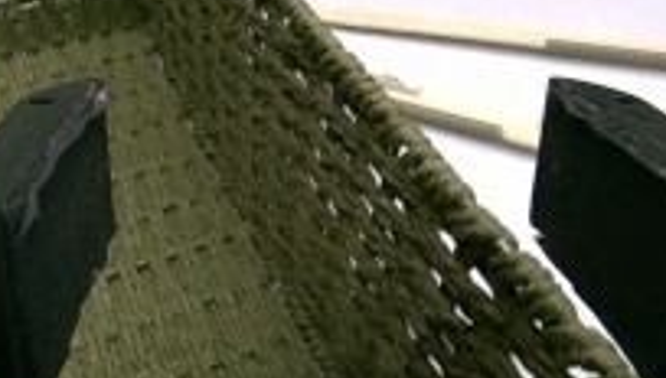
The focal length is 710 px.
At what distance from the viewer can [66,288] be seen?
0.086 m

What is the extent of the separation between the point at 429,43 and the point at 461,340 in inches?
9.73

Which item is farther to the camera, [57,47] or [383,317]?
[57,47]

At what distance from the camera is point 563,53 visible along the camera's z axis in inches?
14.82

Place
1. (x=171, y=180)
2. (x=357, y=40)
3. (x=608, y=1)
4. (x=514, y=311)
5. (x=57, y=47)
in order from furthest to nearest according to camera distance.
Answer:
(x=608, y=1) → (x=357, y=40) → (x=57, y=47) → (x=171, y=180) → (x=514, y=311)

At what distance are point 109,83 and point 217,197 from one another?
0.300ft

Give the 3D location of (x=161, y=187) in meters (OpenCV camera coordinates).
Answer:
(-0.071, -0.001, 0.288)

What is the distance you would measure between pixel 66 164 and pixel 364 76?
0.313ft

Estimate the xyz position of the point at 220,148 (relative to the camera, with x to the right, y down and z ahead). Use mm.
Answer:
(-46, -17, 284)

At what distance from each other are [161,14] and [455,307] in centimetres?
22.3

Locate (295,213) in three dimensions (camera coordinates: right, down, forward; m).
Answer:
(-0.012, 0.007, 0.226)

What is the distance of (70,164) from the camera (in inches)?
3.41

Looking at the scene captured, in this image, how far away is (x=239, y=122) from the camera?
256 mm

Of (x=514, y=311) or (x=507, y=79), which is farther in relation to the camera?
(x=507, y=79)

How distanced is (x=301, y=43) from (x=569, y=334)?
0.102m

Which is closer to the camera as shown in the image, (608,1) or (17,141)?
(17,141)

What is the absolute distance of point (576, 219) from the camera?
0.329ft

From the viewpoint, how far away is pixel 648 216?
86mm

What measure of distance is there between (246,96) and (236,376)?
9.3 centimetres

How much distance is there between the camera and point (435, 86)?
351 mm

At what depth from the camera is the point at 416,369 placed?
179mm

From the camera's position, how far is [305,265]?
0.756ft

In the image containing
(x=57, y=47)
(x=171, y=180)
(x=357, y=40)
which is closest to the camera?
(x=171, y=180)
